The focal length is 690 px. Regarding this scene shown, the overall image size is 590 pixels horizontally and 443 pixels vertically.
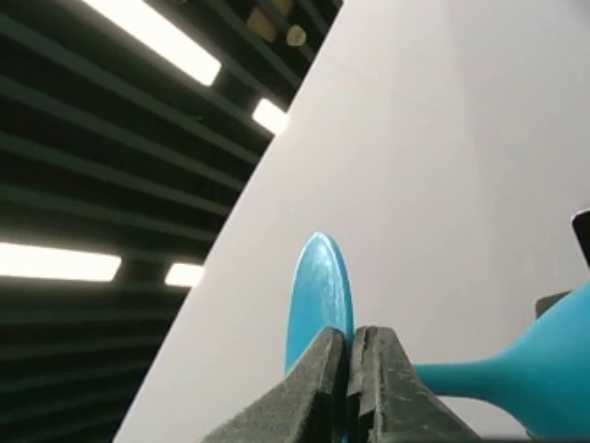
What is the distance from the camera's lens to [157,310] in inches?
130.21

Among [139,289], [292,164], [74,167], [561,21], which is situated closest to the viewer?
[561,21]

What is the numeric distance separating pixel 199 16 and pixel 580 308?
2.682m

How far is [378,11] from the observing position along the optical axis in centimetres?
88.1

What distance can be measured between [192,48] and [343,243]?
1.963 meters

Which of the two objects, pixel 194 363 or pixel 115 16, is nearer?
pixel 194 363

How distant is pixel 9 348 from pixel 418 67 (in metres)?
2.154

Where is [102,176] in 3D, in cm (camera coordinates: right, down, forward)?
(-68.7, -15.8, 262.8)

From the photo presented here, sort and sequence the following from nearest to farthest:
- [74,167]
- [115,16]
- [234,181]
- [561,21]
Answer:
[561,21]
[115,16]
[74,167]
[234,181]

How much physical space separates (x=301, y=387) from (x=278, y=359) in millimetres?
793

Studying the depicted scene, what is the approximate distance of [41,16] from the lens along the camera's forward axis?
2.104m

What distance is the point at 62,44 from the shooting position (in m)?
2.197

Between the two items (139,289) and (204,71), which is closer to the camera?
(204,71)

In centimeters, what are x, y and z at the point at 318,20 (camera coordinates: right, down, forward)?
(12.1, -95.8, 336.8)

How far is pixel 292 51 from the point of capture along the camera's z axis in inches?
132.33

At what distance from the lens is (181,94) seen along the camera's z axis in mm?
2839

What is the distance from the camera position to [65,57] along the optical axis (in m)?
2.188

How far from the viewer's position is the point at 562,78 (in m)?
0.796

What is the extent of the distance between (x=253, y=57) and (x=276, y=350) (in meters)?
2.409

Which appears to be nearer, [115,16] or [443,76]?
[443,76]

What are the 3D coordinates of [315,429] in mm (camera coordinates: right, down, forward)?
(3, 27, 89)

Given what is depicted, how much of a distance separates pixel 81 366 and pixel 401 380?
10.080 ft

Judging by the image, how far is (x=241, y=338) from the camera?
90.0 cm
